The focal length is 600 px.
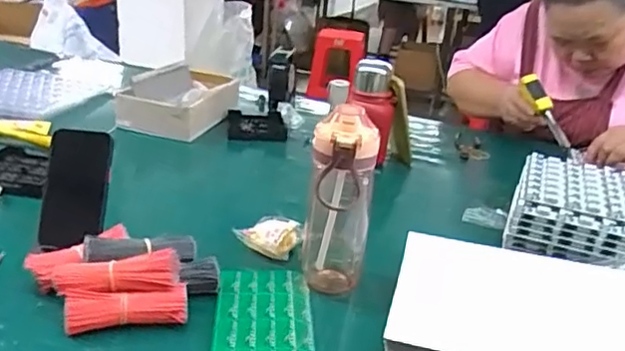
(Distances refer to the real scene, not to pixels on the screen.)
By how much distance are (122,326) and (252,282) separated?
0.153 meters

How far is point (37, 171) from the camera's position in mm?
908

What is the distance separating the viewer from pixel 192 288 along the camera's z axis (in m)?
0.667

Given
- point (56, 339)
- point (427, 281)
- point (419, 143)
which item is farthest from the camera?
point (419, 143)

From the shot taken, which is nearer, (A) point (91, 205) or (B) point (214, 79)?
(A) point (91, 205)

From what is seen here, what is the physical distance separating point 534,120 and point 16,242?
2.998ft

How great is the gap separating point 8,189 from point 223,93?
0.473 metres

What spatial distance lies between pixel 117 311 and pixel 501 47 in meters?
1.041

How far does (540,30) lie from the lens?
3.936ft

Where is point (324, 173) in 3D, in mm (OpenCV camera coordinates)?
(13, -3, 639)

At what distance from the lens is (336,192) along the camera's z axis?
2.098ft

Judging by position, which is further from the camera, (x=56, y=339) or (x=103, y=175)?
(x=103, y=175)

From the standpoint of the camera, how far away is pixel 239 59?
9.382ft

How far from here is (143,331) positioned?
2.035 feet

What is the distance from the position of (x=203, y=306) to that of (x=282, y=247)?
0.144m

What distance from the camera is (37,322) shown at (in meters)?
0.609

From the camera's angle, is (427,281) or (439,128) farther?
(439,128)

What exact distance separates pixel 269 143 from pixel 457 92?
514mm

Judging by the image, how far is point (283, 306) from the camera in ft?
2.181

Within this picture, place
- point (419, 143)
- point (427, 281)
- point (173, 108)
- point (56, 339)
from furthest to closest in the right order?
point (419, 143), point (173, 108), point (427, 281), point (56, 339)

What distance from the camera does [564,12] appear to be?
1102 millimetres

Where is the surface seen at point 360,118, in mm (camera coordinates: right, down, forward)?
(52, -62, 650)

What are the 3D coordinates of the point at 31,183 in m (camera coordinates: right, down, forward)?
(-0.414, 0.013, 0.884)
